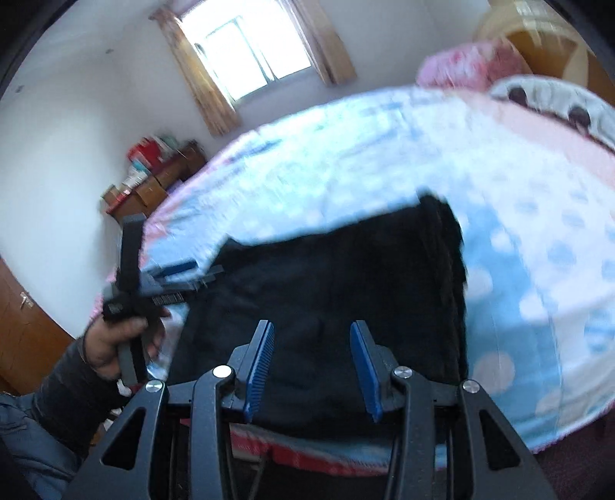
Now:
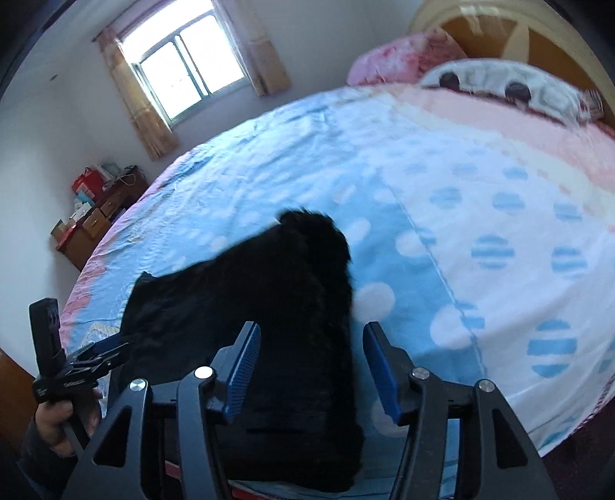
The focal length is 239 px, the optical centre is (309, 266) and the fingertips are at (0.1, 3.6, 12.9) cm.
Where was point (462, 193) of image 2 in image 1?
[538, 205]
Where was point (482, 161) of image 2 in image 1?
[552, 180]
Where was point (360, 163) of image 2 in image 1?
[447, 165]
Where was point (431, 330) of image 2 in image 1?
[519, 310]
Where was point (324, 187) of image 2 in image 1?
[418, 182]
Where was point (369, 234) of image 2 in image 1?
[469, 230]
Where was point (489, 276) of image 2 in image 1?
[560, 273]
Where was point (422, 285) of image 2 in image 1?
[512, 275]
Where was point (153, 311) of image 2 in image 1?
[250, 271]
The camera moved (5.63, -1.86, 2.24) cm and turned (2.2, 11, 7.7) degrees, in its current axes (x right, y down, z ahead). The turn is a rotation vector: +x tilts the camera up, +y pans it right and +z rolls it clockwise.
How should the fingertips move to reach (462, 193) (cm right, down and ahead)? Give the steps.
In image 1: (538, 205)
Lens distortion: too large to triangulate
Depth by eye ≈ 16.6 cm
Right of the camera ≈ 13.1 cm
Down from the camera ≈ -6.2 cm
From the fingertips = (right, down, depth) - fingertips = (13.1, -6.2, 16.6) - (0.1, 3.6, 12.9) = (13.0, -9.8, 3.7) cm
Between the fingers? no
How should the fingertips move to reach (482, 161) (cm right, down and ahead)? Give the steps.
In image 1: (552, 180)
Lens distortion: too large to triangulate
Depth by eye ≈ 18.3 cm
Right of the camera ≈ 18.2 cm
Down from the camera ≈ -11.0 cm
From the fingertips = (right, down, depth) - fingertips = (18.2, -11.0, 18.3) - (0.1, 3.6, 12.9) = (18.1, -14.6, 5.4) cm
Between the fingers? no
